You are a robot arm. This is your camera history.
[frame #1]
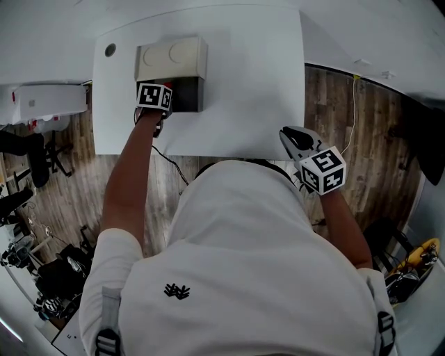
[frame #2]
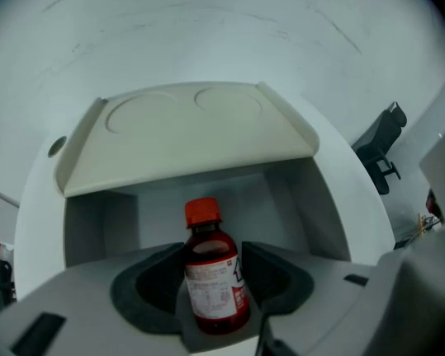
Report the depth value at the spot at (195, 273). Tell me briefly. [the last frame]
7.5cm from the camera.
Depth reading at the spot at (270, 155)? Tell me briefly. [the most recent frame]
Depth: 9.2cm.
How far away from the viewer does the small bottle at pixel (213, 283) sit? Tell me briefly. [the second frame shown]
7.1cm from the camera.
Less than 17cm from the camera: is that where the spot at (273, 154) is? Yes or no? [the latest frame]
yes
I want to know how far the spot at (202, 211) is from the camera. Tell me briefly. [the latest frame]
It's 9.4cm away.
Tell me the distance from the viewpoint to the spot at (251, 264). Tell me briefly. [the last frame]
It's roughly 7.4cm from the lens.
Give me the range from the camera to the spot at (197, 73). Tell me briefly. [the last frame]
Approximately 23.8cm.
